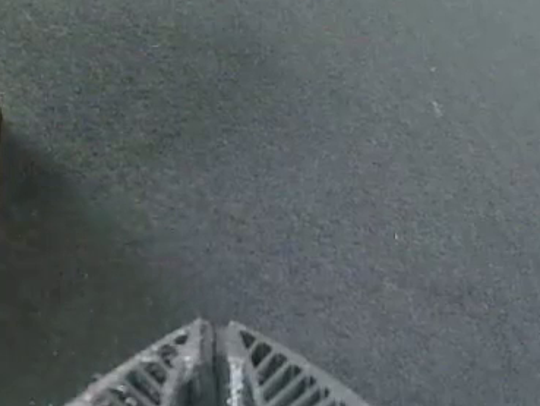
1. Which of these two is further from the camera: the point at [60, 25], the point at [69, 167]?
The point at [60, 25].
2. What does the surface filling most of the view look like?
It is a plain dark grey surface with a fine, speckled texture.
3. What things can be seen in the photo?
A ribbed two-fingered gripper, a dark grey surface with a few pale specks, and a sliver of something dark at the left edge.
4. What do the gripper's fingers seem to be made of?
They seem to be made of grey plastic or a similar molded or printed material.
